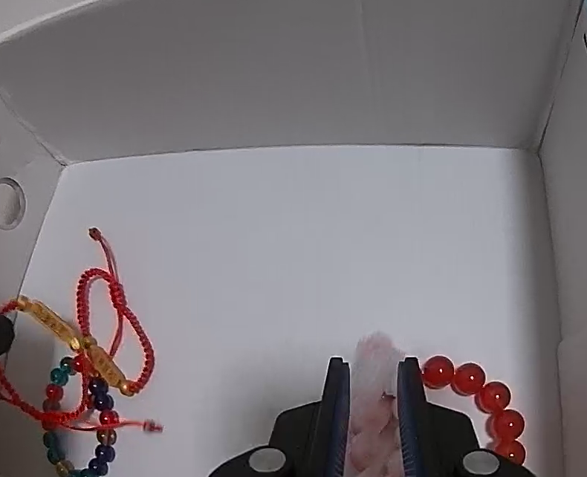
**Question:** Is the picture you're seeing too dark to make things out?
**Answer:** No, it's bright enough.

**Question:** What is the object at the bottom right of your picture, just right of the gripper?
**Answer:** It's a string of shiny, round red beads, like a bracelet.

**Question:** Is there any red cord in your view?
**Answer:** Yes, there is.

**Question:** So how far is the spot at (41, 142) from the white box at (289, 88)? Round it.
**Answer:** 0.19 m

